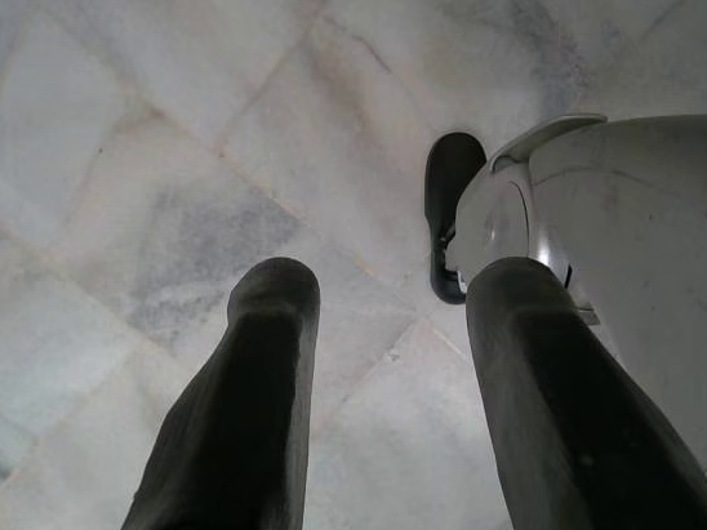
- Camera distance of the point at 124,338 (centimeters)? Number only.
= 65.5
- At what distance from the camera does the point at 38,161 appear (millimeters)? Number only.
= 619
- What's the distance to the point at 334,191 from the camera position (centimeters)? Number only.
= 59.4
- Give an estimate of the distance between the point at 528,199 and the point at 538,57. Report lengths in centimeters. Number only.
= 38.4
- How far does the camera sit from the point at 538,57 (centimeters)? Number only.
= 54.8
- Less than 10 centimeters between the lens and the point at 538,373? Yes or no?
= yes
